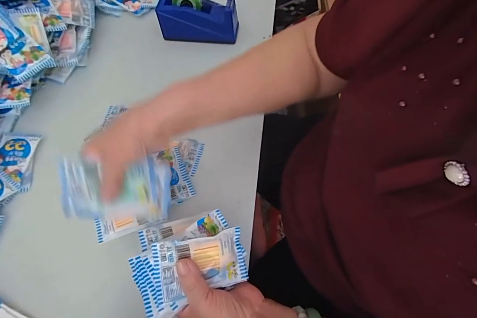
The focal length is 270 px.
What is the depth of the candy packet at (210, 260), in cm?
30.7
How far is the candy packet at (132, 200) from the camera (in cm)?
33.1
